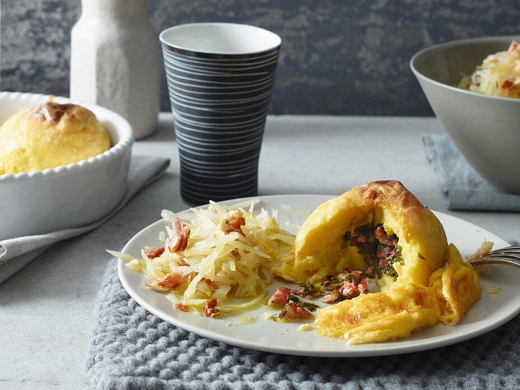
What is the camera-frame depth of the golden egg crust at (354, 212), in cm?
88.5
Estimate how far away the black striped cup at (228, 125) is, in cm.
100.1
